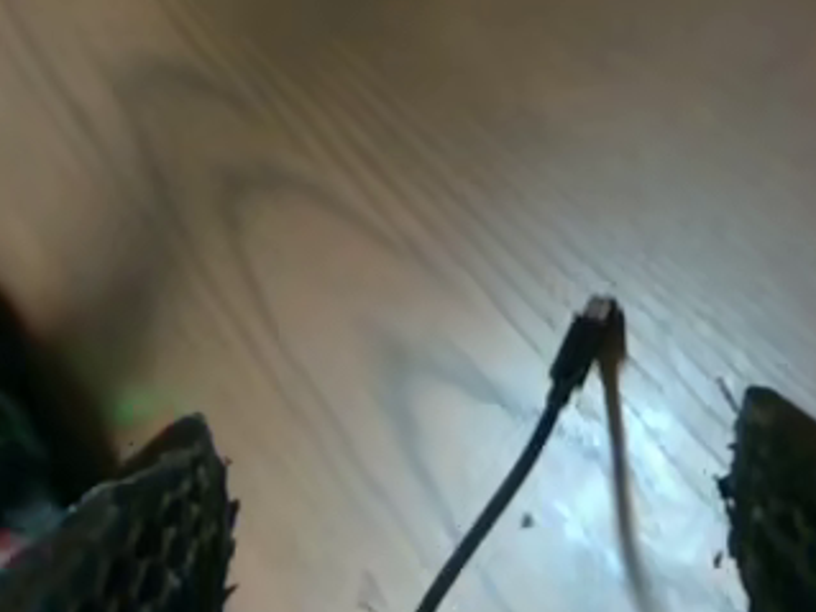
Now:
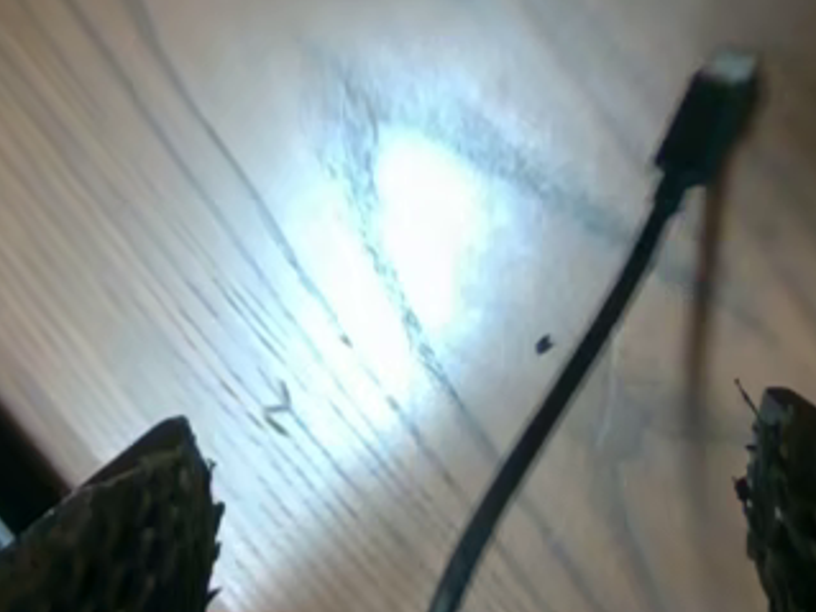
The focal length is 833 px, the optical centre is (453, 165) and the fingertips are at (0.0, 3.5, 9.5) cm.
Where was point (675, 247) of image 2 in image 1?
[588, 435]
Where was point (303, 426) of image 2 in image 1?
[385, 604]
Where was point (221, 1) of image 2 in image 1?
[312, 303]
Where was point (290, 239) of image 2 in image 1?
[364, 462]
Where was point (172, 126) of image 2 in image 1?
[293, 391]
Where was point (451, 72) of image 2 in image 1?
[448, 336]
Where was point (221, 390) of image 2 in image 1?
[331, 586]
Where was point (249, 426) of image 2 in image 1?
[349, 608]
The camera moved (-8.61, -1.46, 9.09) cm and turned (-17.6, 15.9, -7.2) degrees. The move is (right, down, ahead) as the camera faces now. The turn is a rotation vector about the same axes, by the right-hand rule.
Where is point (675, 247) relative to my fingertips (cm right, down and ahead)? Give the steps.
In image 1: (588, 435)
Lens distortion: small
With the camera's turn undone = (588, 435) rotated by (17.6, -15.9, 7.2) degrees = (336, 169)
Parallax in x = 336 - 675 = -339 px
Pixels from centre = 336 - 453 = -117 px
Depth = (focal length * move right - pixels from centre * move ahead) / parallax = (833 * (-8.61) - (-117) * 9.09) / (-339) = (-7172.13 - (-1063.53)) / (-339) = -6108.6 / (-339) = 18.0 cm
Right of the camera = (x - centre x) * depth / focal length = (675 - 453) * 18.0 / 833 = 4.8 cm
Down from the camera = (y - centre y) * depth / focal length = (247 - 165) * 18.0 / 833 = 1.8 cm
Offset = (right, down, depth) - fingertips = (4.8, 1.8, 18.0) - (0.0, 3.5, 9.5) = (4.8, -1.7, 8.5) cm
Between the fingers? no
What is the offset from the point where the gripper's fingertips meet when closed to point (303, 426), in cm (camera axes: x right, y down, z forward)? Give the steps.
In image 1: (385, 604)
Lens distortion: small
With the camera's turn undone = (385, 604) rotated by (17.6, -15.9, 7.2) degrees = (121, 307)
Parallax in x = 121 - 303 = -182 px
Pixels from centre = 121 - 453 = -332 px
Depth = (focal length * move right - pixels from centre * move ahead) / parallax = (833 * (-8.61) - (-332) * 9.09) / (-182) = (-7172.13 - (-3017.88)) / (-182) = -4154.25 / (-182) = 22.8 cm
Right of the camera = (x - centre x) * depth / focal length = (303 - 453) * 22.8 / 833 = -4.1 cm
Down from the camera = (y - centre y) * depth / focal length = (426 - 165) * 22.8 / 833 = 7.1 cm
Offset = (right, down, depth) - fingertips = (-4.1, 7.1, 22.8) - (0.0, 3.5, 9.5) = (-4.1, 3.6, 13.3) cm
Between the fingers? no
